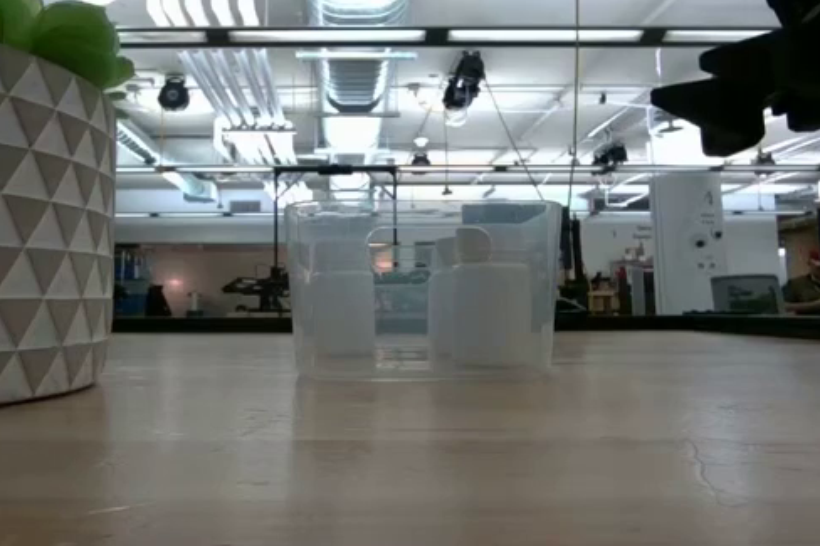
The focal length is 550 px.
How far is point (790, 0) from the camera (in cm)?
38.1
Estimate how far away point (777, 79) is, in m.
0.32
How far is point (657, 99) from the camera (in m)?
0.39
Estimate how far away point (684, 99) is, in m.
0.39
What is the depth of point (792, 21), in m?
0.39
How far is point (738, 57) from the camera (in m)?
0.33
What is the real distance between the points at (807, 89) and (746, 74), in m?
0.03
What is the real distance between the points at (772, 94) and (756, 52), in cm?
7.7
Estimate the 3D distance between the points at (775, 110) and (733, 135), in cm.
2.9
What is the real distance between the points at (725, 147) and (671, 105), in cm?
7.5
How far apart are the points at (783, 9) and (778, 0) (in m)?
0.007
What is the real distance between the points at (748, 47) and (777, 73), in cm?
2.2
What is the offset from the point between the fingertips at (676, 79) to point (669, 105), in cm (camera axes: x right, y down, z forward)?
1.0, 1.0, 2.5
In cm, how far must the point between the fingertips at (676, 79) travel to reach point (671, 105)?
2.9
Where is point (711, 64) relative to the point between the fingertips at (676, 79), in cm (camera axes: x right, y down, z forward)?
0.3, 0.0, -3.1
